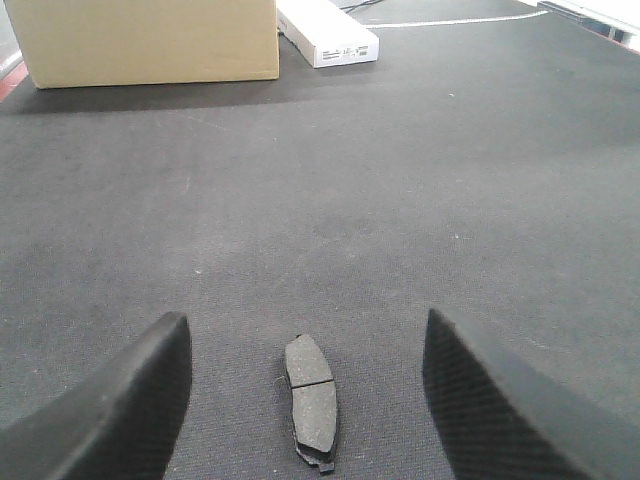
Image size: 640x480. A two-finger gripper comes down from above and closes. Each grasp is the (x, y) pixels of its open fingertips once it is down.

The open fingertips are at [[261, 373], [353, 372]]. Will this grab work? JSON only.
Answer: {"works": true}

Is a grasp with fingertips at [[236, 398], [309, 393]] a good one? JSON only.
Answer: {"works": false, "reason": "finger_hits_object"}

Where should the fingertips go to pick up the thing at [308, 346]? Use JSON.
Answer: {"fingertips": [[277, 400], [348, 390]]}

